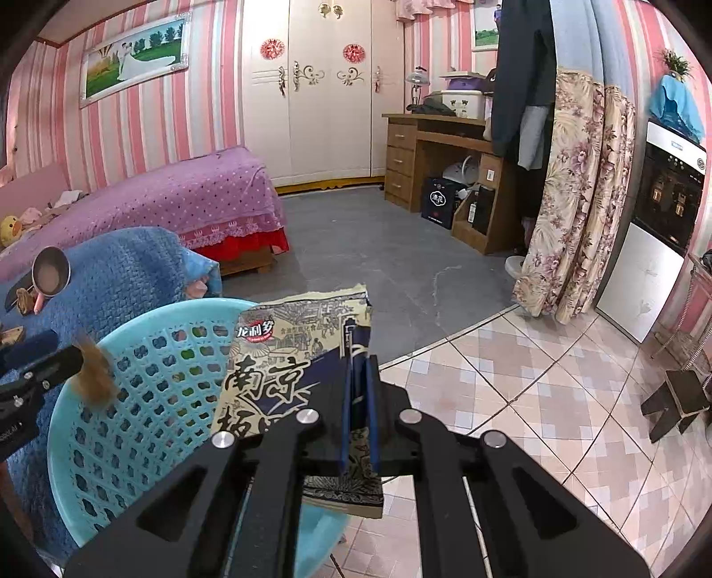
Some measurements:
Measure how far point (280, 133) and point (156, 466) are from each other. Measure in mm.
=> 2414 mm.
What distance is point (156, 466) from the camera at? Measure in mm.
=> 197 mm.
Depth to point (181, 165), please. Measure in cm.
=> 146.3 cm.
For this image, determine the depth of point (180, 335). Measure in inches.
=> 8.7 in.
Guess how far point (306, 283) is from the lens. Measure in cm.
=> 115.0 cm.
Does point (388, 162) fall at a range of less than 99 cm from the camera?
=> No.
